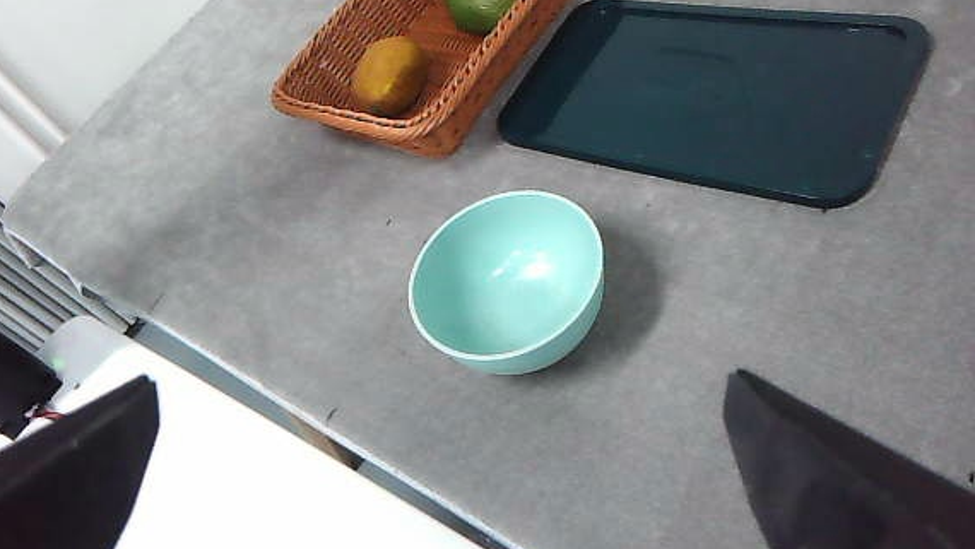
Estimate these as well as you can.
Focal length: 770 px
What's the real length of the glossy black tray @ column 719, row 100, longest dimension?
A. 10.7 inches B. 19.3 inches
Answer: A
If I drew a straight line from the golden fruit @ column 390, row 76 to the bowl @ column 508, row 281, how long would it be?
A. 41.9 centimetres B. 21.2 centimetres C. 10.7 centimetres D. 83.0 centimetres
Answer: B
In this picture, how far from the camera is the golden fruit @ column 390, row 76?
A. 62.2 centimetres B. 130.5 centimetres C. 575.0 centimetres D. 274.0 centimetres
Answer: A
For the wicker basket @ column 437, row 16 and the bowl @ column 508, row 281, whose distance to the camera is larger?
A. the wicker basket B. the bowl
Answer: A
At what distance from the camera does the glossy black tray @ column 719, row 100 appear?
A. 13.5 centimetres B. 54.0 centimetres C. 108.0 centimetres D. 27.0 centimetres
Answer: B
